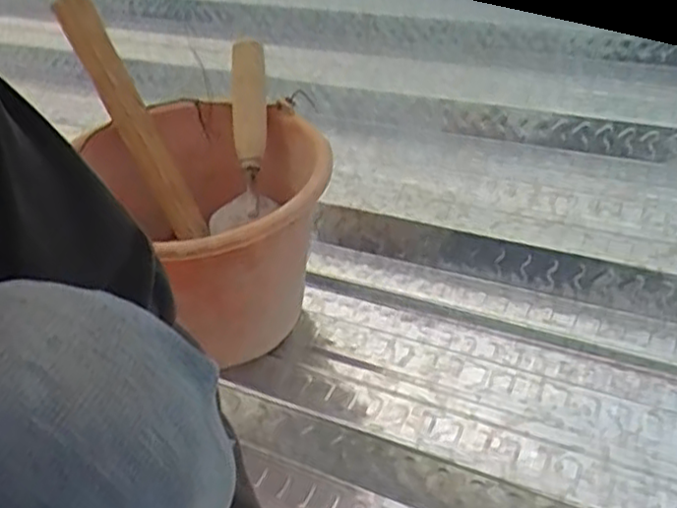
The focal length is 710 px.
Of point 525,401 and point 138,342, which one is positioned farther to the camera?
point 525,401

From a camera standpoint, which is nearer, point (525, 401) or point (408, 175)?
point (525, 401)

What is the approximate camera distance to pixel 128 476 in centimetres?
21.1

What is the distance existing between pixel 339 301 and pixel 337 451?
0.232m

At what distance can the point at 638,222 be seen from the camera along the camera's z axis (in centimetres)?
85.9

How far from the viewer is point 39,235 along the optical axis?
1.040 feet

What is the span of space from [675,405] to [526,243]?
0.241 meters

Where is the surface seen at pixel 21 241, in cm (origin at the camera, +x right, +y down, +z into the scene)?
(-13.7, -0.5, 30.8)

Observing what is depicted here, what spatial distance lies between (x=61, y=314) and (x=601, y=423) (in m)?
0.526

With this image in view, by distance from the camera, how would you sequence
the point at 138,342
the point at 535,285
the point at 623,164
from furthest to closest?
the point at 623,164, the point at 535,285, the point at 138,342

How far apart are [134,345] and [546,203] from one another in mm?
754

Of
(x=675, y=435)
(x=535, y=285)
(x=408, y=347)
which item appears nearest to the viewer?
(x=675, y=435)

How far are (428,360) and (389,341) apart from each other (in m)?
0.054

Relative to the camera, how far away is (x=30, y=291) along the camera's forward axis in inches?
9.22

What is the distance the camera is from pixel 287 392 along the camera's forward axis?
0.686 meters

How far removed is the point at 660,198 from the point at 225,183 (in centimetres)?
57.5

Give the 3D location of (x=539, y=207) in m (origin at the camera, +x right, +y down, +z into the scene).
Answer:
(0.250, -0.058, 0.887)

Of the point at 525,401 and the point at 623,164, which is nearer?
the point at 525,401

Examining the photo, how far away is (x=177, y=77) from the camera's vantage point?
1.432 meters

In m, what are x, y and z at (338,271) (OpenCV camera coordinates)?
(-0.001, 0.022, 0.908)

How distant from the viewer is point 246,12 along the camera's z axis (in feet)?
5.505

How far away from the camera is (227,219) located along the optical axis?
2.539 ft

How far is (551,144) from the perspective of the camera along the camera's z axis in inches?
43.23
